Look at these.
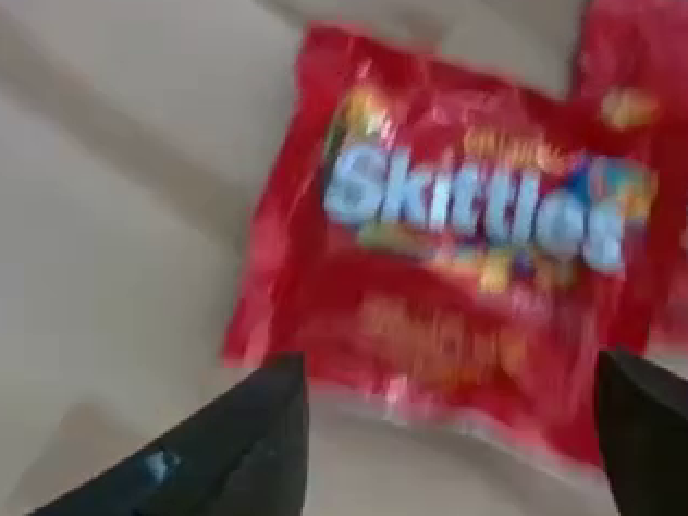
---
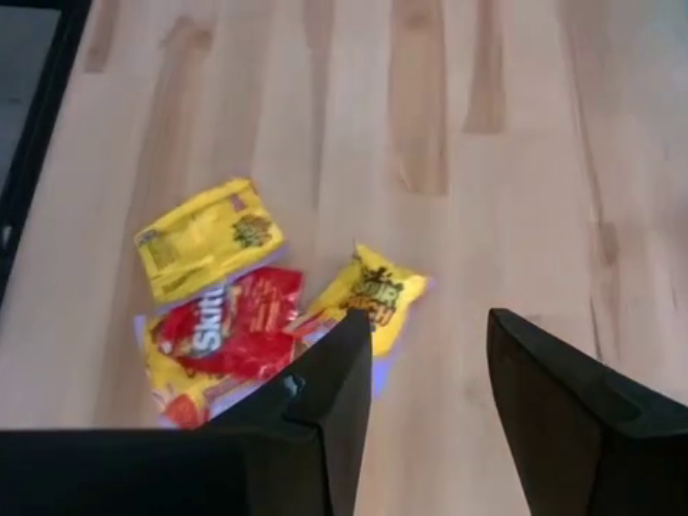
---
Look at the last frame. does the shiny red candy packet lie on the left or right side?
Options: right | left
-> left
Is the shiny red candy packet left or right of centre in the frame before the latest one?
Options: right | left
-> right
